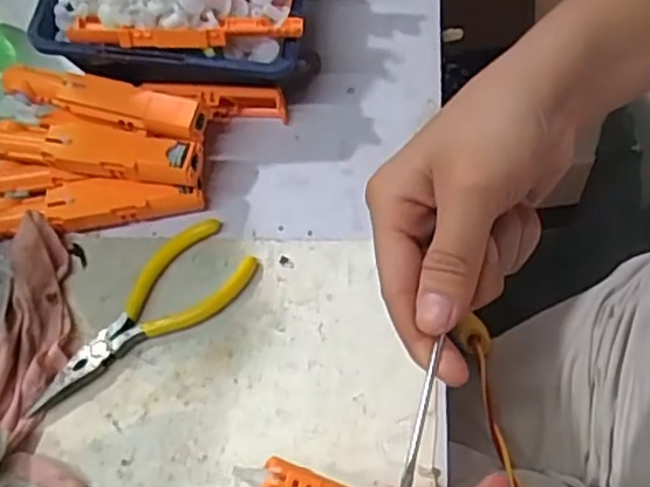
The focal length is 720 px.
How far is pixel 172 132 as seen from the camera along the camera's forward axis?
38.6cm

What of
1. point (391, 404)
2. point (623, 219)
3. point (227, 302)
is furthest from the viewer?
point (623, 219)

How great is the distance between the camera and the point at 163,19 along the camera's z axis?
0.37 meters

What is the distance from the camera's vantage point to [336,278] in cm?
36.8

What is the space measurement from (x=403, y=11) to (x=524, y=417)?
0.872 feet

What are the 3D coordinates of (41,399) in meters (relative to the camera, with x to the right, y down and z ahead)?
(-0.134, 0.074, 0.347)

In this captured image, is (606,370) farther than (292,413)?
Yes

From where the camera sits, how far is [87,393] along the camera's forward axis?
1.169 feet

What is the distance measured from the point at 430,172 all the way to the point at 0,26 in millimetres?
340

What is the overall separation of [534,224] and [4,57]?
35.5cm

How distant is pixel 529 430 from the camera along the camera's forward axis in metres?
0.45

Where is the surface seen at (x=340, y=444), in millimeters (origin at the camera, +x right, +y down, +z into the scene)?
(7, 92, 328)

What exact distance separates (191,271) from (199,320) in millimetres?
30

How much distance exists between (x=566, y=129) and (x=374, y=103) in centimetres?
15.6

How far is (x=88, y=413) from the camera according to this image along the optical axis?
1.152 ft

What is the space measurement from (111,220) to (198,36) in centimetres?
10.7

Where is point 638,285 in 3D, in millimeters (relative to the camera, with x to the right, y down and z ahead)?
(201, 27, 450)

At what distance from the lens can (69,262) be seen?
38.7 cm

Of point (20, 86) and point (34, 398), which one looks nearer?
point (34, 398)

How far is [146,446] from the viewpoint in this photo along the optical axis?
340 mm

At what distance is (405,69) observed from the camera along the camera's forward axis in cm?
42.2

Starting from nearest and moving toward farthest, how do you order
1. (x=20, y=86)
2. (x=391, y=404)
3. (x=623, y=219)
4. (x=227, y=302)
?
1. (x=391, y=404)
2. (x=227, y=302)
3. (x=20, y=86)
4. (x=623, y=219)

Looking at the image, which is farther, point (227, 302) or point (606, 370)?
point (606, 370)
